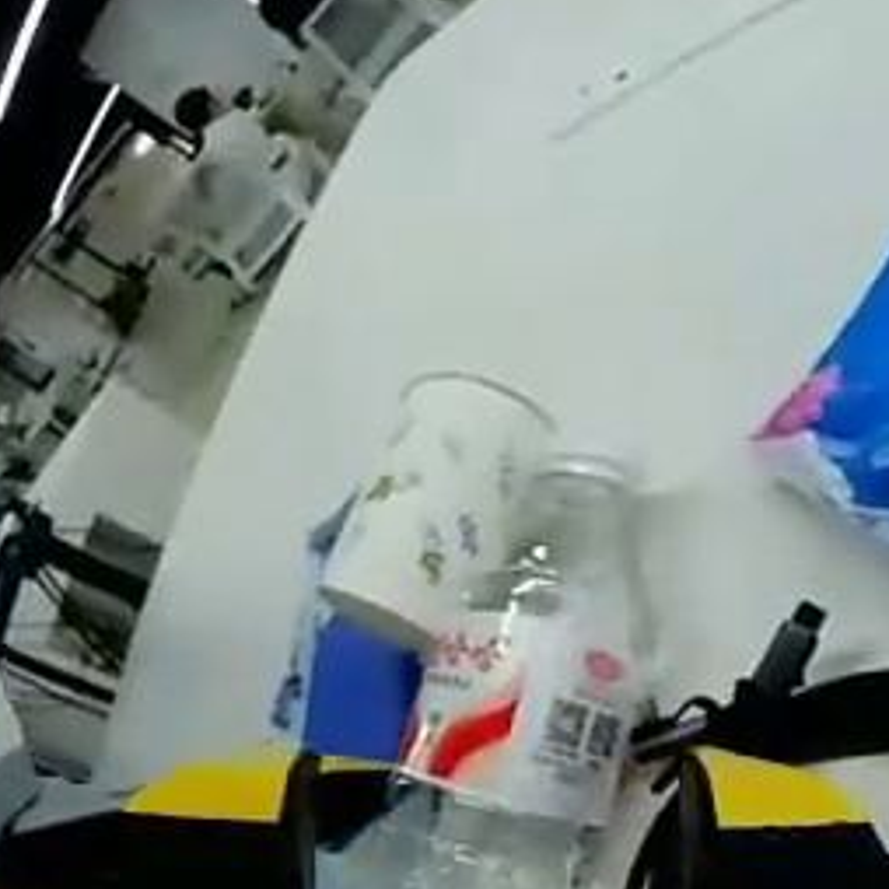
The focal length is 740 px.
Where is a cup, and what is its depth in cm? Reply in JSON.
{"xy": [428, 526], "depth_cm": 22.6}
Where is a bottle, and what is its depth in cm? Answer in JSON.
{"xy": [537, 684], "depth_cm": 17.7}
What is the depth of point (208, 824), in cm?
7.8
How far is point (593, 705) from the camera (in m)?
0.180
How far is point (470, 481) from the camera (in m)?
0.232
